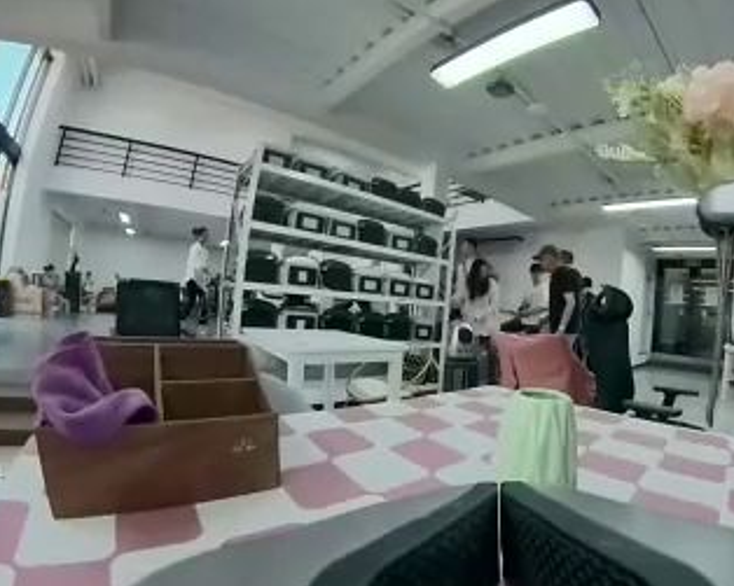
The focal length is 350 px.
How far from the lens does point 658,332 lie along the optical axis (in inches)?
153.61

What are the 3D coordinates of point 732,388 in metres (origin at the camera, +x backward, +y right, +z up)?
(-3.293, 5.341, -1.460)

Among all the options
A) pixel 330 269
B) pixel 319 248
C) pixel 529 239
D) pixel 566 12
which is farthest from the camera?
pixel 529 239

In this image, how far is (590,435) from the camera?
414 millimetres

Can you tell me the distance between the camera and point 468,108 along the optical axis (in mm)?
3085

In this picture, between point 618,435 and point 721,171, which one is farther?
point 618,435

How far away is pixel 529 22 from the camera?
4.849 ft

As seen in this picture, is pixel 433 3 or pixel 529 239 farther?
pixel 529 239

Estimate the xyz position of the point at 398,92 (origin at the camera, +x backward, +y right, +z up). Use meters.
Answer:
(-3.074, 0.194, 1.838)

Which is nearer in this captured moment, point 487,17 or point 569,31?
point 569,31

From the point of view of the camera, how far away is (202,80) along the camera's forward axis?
2.806 meters

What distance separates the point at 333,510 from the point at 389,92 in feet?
11.389

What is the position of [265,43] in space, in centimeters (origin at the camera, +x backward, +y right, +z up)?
(-264.9, -92.4, 195.7)

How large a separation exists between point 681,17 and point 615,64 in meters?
0.636

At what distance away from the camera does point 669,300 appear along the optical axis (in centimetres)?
378.2

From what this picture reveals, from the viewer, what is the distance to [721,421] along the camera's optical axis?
7.103 feet

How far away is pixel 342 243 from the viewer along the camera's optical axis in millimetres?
2964

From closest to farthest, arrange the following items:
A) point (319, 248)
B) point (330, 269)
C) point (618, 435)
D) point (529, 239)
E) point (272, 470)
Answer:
point (272, 470) < point (618, 435) < point (330, 269) < point (319, 248) < point (529, 239)

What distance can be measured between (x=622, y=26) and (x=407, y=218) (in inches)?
96.65

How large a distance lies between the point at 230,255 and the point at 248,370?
2.774 meters

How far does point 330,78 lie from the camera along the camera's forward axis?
304.4 centimetres

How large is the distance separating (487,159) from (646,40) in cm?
235.2

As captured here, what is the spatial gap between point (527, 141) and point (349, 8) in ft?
7.475
